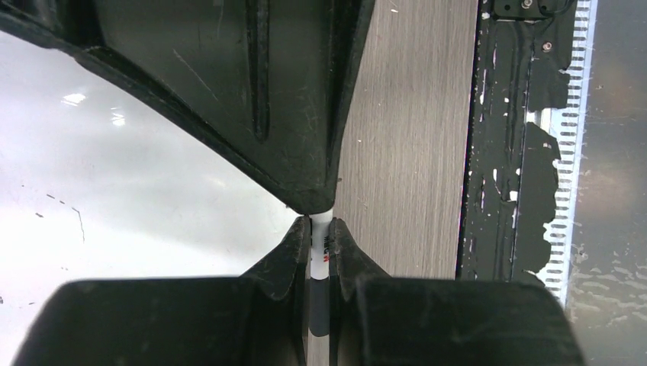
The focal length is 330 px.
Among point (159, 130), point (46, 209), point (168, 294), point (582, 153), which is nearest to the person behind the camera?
point (168, 294)

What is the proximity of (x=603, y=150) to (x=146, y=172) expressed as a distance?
489 mm

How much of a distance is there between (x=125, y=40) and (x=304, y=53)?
4.1cm

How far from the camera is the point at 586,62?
380 millimetres

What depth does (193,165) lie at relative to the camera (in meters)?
0.288

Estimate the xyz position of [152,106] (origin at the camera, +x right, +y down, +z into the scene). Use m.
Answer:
(-0.040, -0.019, 0.077)

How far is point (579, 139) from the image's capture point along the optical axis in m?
0.386

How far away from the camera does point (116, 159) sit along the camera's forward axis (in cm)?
24.8

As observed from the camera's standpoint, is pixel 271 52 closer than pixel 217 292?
No

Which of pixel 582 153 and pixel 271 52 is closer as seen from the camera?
pixel 271 52

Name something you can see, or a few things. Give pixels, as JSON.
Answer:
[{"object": "white marker", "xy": [321, 243]}]

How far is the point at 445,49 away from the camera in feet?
1.280

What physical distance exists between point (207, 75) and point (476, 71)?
390 millimetres

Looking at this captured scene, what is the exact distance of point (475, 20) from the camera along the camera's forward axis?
0.386 metres

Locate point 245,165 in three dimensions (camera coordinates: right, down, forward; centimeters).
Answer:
(-2.3, -0.6, 9.7)

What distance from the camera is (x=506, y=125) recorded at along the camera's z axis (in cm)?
39.1

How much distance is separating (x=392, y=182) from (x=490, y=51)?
192 mm

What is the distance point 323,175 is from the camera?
10.8cm
